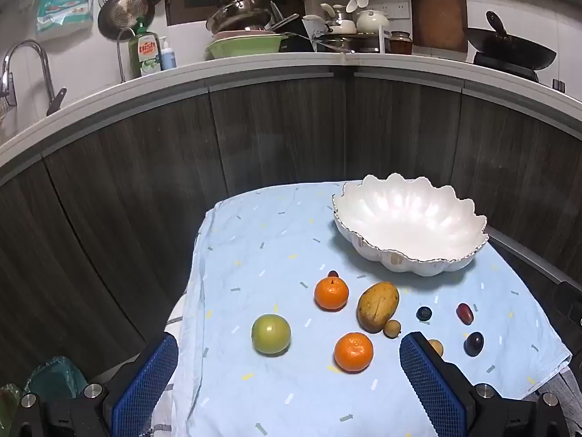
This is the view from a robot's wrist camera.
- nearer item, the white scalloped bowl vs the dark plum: the dark plum
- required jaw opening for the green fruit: 5cm
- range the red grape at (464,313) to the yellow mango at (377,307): 13cm
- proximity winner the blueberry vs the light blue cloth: the light blue cloth
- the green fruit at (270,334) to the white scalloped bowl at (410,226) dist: 35cm
